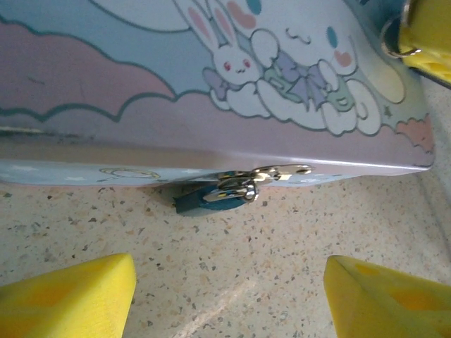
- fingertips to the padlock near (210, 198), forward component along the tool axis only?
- roughly 2.5 centimetres
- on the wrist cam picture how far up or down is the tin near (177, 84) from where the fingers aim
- up: 6.2 centimetres
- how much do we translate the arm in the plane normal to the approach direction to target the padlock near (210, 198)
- left: 0.8 centimetres and up: 1.2 centimetres
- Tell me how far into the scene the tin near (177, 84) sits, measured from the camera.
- roughly 5.9 centimetres
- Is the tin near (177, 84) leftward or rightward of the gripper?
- left
